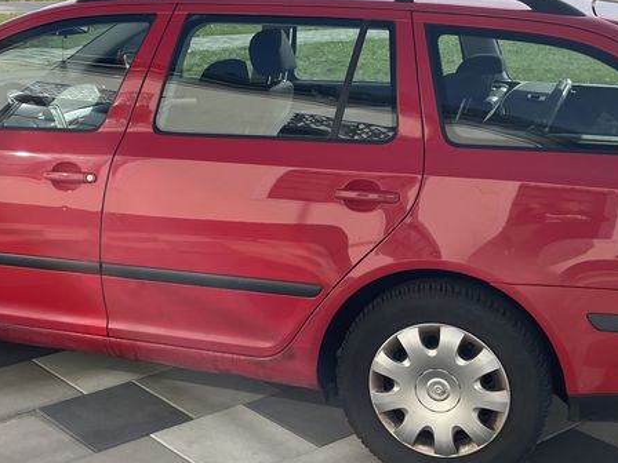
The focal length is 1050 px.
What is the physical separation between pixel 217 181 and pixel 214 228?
0.17 meters

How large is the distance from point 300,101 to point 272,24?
1.10 ft

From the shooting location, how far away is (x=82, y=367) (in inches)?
178

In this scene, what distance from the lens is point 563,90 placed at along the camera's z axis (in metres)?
3.59

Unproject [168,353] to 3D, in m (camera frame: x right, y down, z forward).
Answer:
(-0.53, 0.46, 3.95)

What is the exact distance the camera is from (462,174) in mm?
3468

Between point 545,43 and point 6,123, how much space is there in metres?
2.06

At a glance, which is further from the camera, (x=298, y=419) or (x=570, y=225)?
(x=298, y=419)

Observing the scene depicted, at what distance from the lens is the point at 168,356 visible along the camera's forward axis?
13.0 feet

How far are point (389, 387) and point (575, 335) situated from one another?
2.13 ft

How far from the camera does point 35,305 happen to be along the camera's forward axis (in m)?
4.06

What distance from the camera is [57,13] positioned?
4062 millimetres

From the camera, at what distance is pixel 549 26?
3.59 metres

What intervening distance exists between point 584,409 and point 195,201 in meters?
1.50

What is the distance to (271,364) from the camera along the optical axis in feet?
12.5

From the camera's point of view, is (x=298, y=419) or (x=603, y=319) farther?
(x=298, y=419)

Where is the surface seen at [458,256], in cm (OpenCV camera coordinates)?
(48, 8, 347)

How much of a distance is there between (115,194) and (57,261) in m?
0.38

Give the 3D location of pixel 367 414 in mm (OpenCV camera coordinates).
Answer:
(203, 641, 3718)

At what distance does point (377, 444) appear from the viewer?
147 inches
